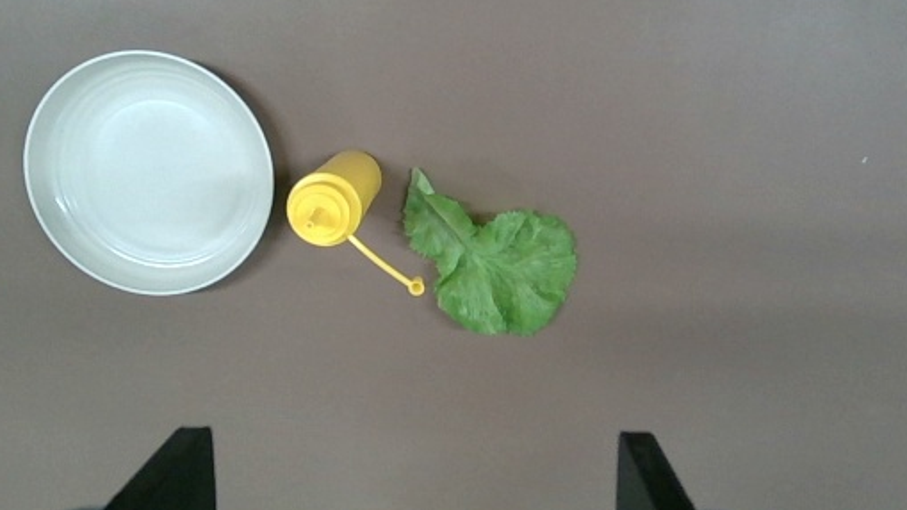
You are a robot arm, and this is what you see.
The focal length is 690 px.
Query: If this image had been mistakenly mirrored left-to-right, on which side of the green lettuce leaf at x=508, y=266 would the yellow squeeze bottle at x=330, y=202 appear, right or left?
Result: right
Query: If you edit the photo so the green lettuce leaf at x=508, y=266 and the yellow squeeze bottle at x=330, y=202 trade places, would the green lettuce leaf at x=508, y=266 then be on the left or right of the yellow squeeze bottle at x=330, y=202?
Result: left
